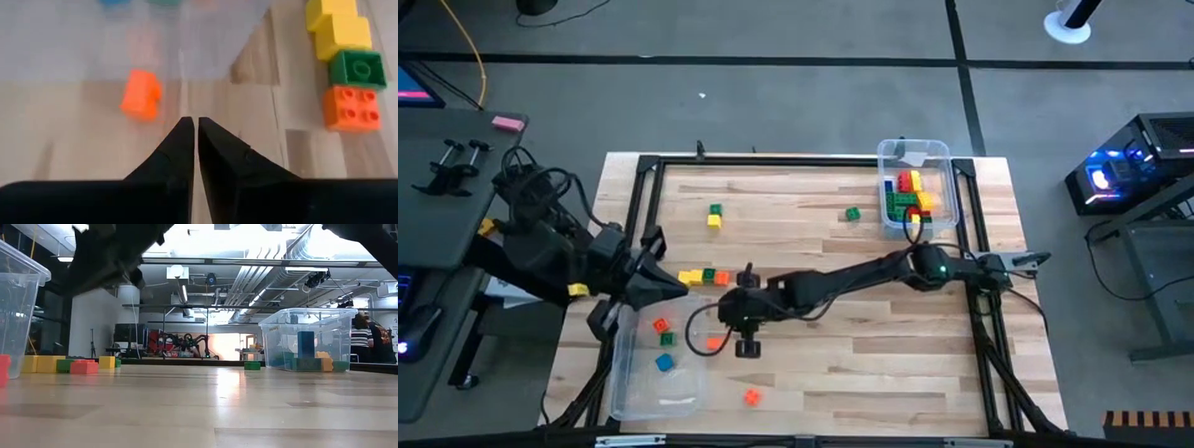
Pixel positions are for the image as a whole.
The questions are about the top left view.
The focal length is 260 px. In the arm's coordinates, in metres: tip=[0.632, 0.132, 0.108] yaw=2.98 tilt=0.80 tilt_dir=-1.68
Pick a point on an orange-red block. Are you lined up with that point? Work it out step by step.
Orange-red block: pixel (351, 107)
Going straight down, the gripper lands at: (193, 162)
Error right in the picture: about 0.125 m
Error up in the picture: about 0.038 m
Picture right, in the arm's axes = (cos(yaw), sin(yaw)) = (cos(2.98), sin(2.98)) = (-0.987, 0.161)
Picture up, in the arm's axes = (-sin(yaw), cos(yaw)) = (-0.161, -0.987)
Move = error right * picture right + error up * picture up = 0.125 * (-0.987, 0.161) + 0.038 * (-0.161, -0.987) = (-0.129, -0.017) m
New position = tip + move = (0.632, 0.132) + (-0.129, -0.017) = (0.503, 0.115) m
Length of the move = sqrt((-0.129)^2 + (-0.017)^2) = 0.130 m
Lined up (within 0.02 m)? 0.130 >= 0.02, so no
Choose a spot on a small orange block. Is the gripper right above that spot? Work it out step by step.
Small orange block: pixel (141, 95)
Going straight down, the gripper lands at: (193, 162)
Error right in the picture: about -0.040 m
Error up in the picture: about 0.044 m
Picture right, in the arm's axes = (cos(yaw), sin(yaw)) = (cos(2.98), sin(2.98)) = (-0.987, 0.161)
Picture up, in the arm's axes = (-sin(yaw), cos(yaw)) = (-0.161, -0.987)
Move = error right * picture right + error up * picture up = -0.040 * (-0.987, 0.161) + 0.044 * (-0.161, -0.987) = (0.032, -0.050) m
New position = tip + move = (0.632, 0.132) + (0.032, -0.050) = (0.664, 0.082) m
Length of the move = sqrt(0.032^2 + (-0.050)^2) = 0.059 m
Lined up (within 0.02 m)? 0.059 >= 0.02, so no
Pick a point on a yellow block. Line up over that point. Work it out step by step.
Yellow block: pixel (338, 20)
Going straight down, the gripper lands at: (193, 162)
Error right in the picture: about 0.126 m
Error up in the picture: about 0.113 m
Picture right, in the arm's axes = (cos(yaw), sin(yaw)) = (cos(2.98), sin(2.98)) = (-0.987, 0.161)
Picture up, in the arm's axes = (-sin(yaw), cos(yaw)) = (-0.161, -0.987)
Move = error right * picture right + error up * picture up = 0.126 * (-0.987, 0.161) + 0.113 * (-0.161, -0.987) = (-0.143, -0.091) m
New position = tip + move = (0.632, 0.132) + (-0.143, -0.091) = (0.489, 0.041) m
Length of the move = sqrt((-0.143)^2 + (-0.091)^2) = 0.169 m
Lined up before moving (within 0.02 m)? 0.169 >= 0.02, so no
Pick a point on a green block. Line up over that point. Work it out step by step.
Green block: pixel (358, 68)
Going straight down, the gripper lands at: (193, 162)
Error right in the picture: about 0.138 m
Error up in the picture: about 0.071 m
Picture right, in the arm's axes = (cos(yaw), sin(yaw)) = (cos(2.98), sin(2.98)) = (-0.987, 0.161)
Picture up, in the arm's axes = (-sin(yaw), cos(yaw)) = (-0.161, -0.987)
Move = error right * picture right + error up * picture up = 0.138 * (-0.987, 0.161) + 0.071 * (-0.161, -0.987) = (-0.148, -0.048) m
New position = tip + move = (0.632, 0.132) + (-0.148, -0.048) = (0.484, 0.084) m
Length of the move = sqrt((-0.148)^2 + (-0.048)^2) = 0.156 m
Lined up before moving (within 0.02 m)? 0.156 >= 0.02, so no
